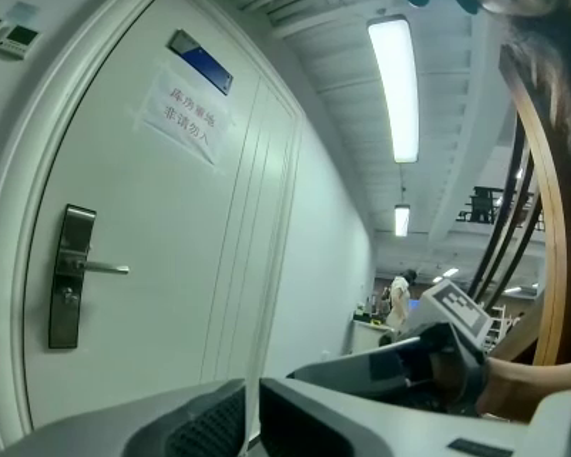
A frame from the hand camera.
Input: Is the lock plate or the surface at (375,256) the nearer one?
Output: The lock plate.
Input: What is the true 3D distance from the surface at (382,325) to the surface at (412,177)?
Output: 1.836 m.
Input: Point to a paper sign, then give the depth in m.
Output: (181,113), 0.615 m
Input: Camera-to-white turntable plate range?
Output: Can't see any white turntable plate.
